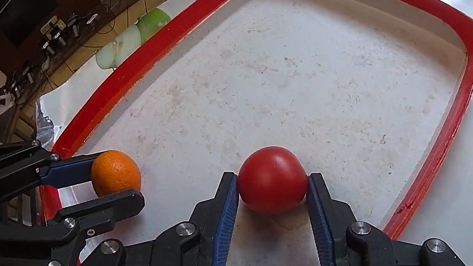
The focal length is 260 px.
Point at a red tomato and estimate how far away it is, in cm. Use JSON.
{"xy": [271, 177], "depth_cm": 10.8}
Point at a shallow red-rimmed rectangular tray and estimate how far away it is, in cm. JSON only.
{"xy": [285, 13], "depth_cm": 20.8}
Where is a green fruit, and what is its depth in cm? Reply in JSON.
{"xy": [157, 18], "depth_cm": 23.4}
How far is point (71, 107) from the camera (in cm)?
21.2
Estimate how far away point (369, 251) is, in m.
0.065
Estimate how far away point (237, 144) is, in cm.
15.3
